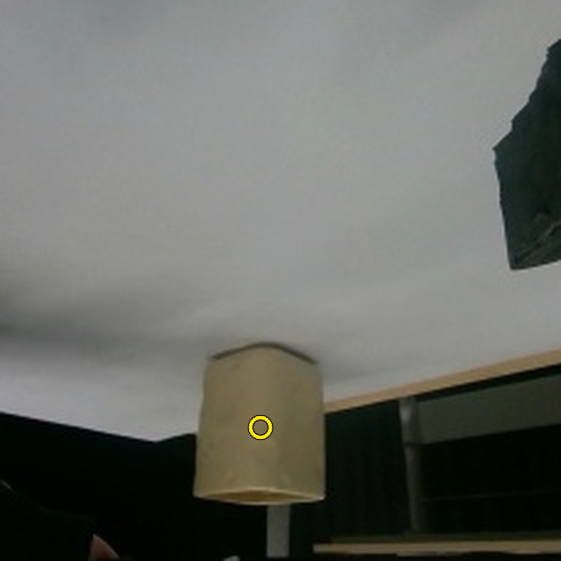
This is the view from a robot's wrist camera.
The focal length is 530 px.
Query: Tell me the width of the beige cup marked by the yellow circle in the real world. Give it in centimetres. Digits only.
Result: 10.0
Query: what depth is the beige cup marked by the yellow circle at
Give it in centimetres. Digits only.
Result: 39.6
